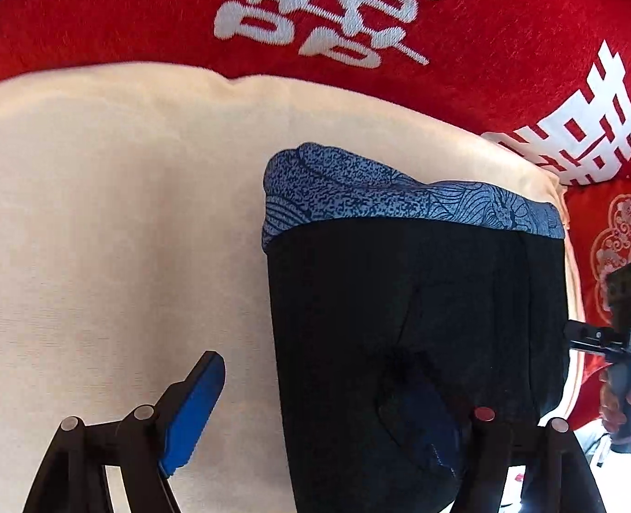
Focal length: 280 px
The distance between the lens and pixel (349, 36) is 16.7 centimetres.
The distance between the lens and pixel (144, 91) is 16.3 centimetres.
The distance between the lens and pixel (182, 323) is 15.3 centimetres.
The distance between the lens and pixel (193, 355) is 15.2 centimetres.
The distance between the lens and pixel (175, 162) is 17.2 centimetres.
